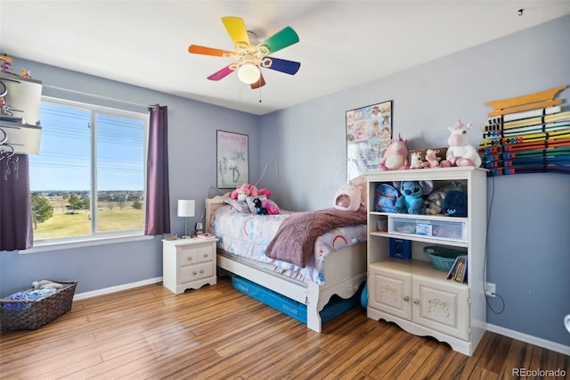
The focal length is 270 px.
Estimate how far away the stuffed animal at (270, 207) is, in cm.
363.1
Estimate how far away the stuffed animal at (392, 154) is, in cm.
262.1
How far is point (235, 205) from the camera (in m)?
3.625
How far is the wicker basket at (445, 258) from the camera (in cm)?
243.0
